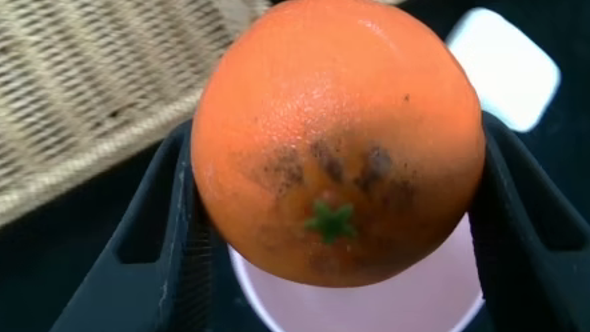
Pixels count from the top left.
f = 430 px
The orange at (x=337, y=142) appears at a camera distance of three inches.
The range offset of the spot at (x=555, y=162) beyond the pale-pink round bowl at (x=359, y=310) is four inches.
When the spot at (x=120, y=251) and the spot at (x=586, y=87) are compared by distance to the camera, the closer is the spot at (x=120, y=251).
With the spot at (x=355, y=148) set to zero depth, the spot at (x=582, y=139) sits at ten inches.
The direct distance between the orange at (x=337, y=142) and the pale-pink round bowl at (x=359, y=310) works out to seven inches.
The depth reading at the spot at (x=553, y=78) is twelve inches.
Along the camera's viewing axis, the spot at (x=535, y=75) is twelve inches out.
